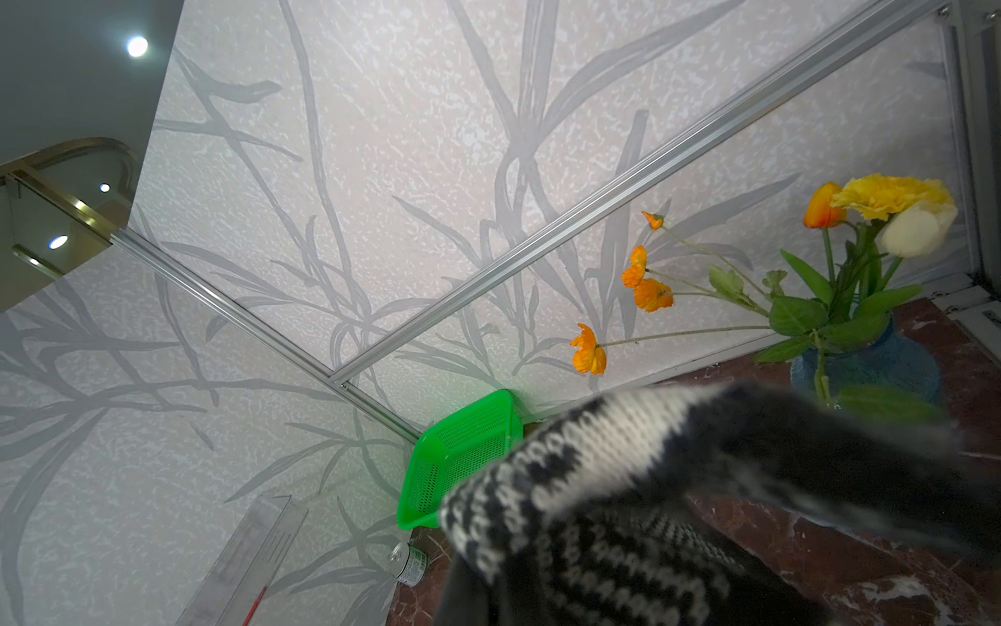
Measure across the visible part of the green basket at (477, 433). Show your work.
True size ~ 41.3 cm
Edge pixels: (397, 515), (512, 395)
Size in pixels = sqrt((512 - 397)**2 + (515 - 395)**2) = 166 px
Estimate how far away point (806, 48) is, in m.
0.383
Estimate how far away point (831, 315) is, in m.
0.388
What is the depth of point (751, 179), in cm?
48.8
